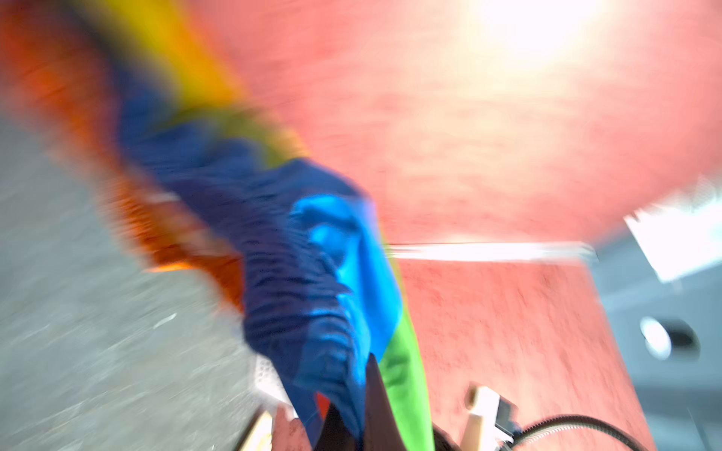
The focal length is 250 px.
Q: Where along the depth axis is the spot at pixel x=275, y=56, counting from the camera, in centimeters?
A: 35.0
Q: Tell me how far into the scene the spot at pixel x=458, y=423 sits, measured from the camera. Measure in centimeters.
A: 66.0
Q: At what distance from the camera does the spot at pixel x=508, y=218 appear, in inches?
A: 26.5
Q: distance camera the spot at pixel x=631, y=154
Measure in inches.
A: 17.9
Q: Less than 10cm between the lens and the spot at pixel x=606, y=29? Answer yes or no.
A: no
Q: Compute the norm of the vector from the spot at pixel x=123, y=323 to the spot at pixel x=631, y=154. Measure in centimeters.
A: 79.4
